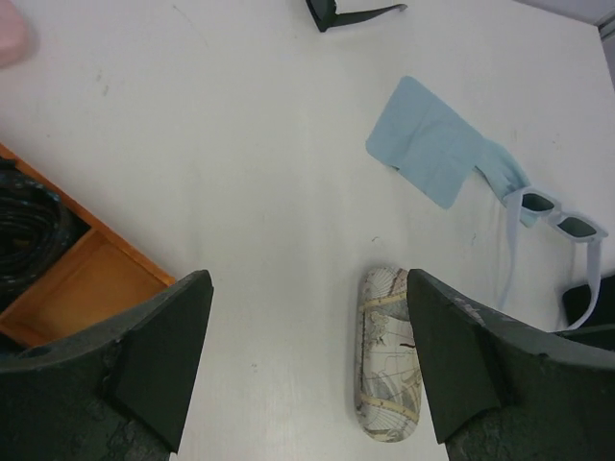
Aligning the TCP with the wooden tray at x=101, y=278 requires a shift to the left.
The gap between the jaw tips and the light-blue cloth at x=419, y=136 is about 36.0 cm.
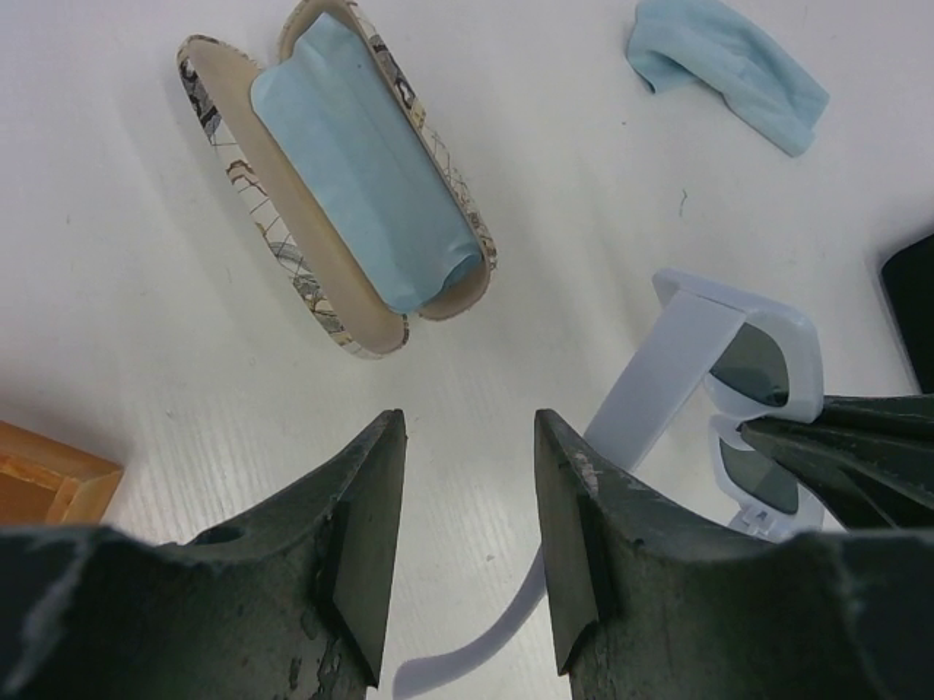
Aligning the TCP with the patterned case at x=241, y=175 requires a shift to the left.
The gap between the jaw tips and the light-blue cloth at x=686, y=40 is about 30.0 cm.
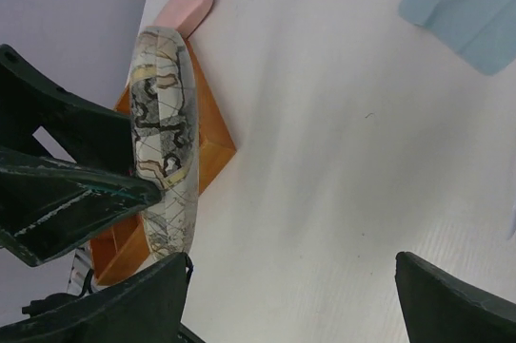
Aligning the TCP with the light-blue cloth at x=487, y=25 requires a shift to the right.
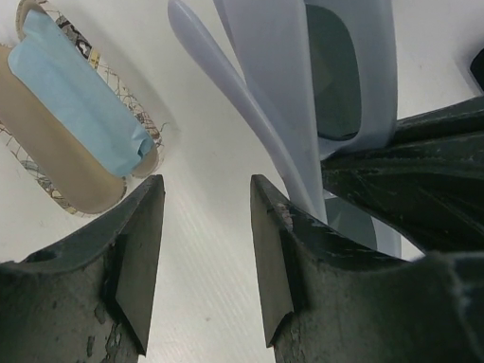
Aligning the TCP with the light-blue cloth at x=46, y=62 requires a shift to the left.
